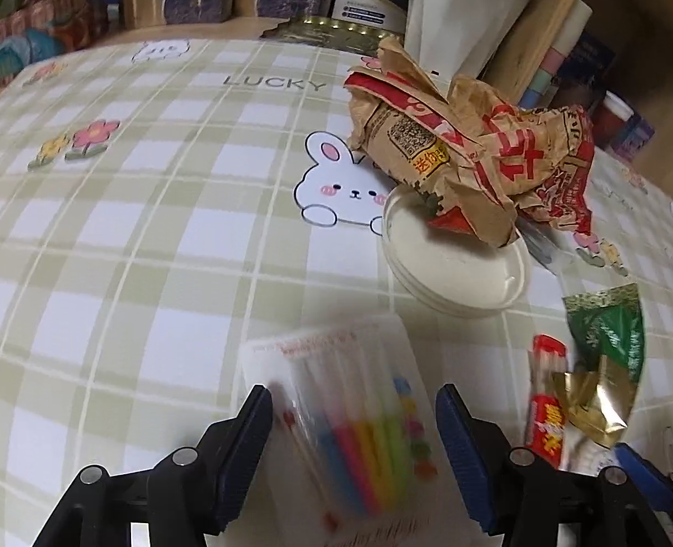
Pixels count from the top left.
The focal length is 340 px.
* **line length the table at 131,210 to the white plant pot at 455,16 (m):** 0.448
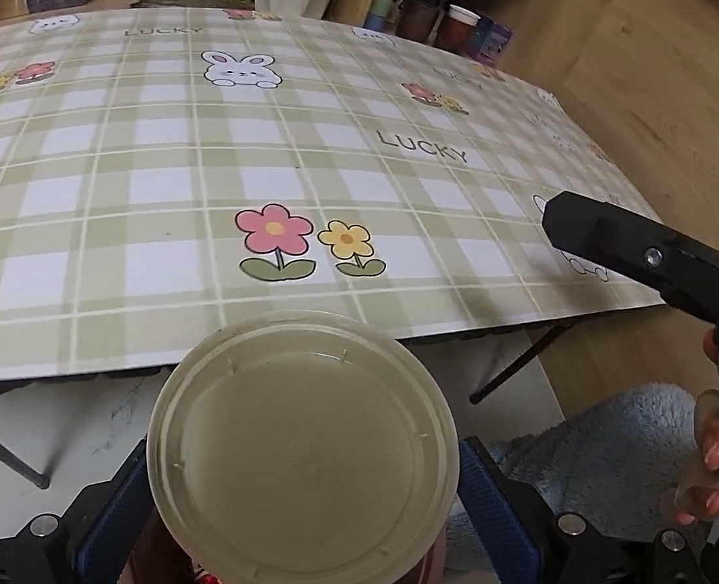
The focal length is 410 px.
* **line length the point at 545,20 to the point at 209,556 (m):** 1.014
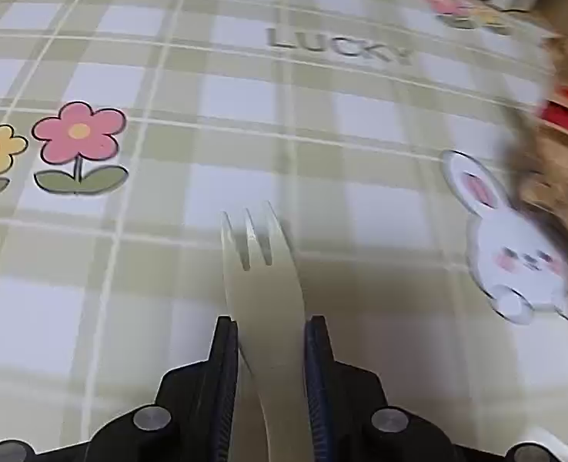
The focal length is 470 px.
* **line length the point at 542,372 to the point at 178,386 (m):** 0.151
